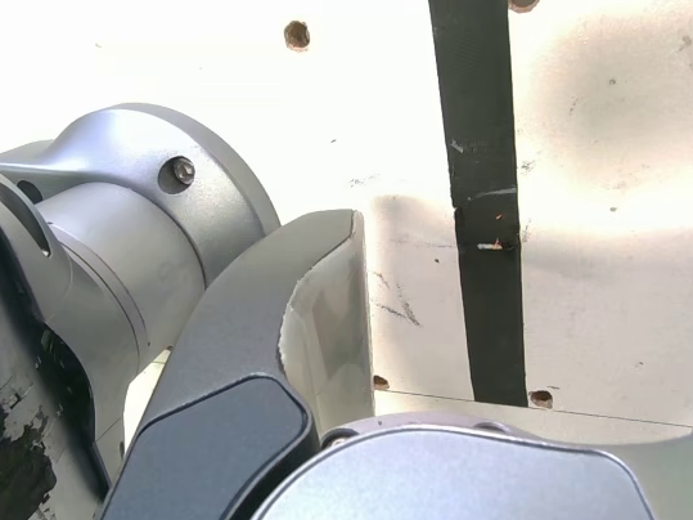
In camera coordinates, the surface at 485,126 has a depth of 0.143 m.
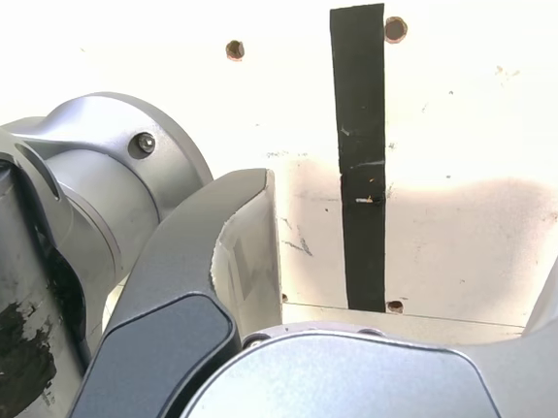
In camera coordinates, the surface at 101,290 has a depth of 0.150 m.
